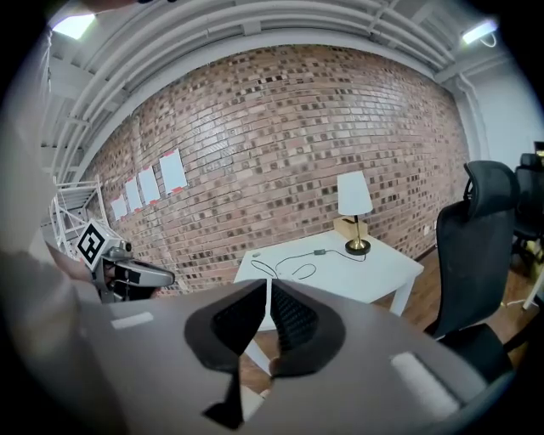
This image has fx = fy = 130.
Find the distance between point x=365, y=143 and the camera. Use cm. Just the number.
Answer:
76.1
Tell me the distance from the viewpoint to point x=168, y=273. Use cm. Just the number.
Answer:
18.5
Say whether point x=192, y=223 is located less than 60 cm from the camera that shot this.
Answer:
no
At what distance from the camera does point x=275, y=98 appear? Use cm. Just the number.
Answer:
70.8
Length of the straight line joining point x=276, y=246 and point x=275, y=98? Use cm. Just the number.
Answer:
104.3
